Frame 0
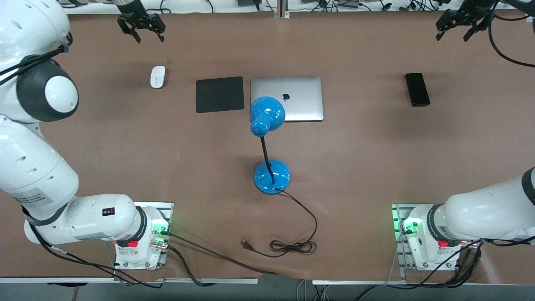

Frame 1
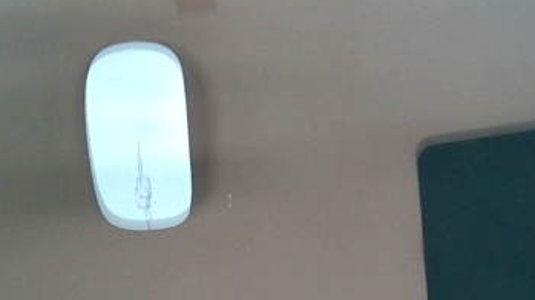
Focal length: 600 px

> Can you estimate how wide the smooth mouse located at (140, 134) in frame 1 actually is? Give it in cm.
6.2
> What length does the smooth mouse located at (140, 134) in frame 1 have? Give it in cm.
11.9
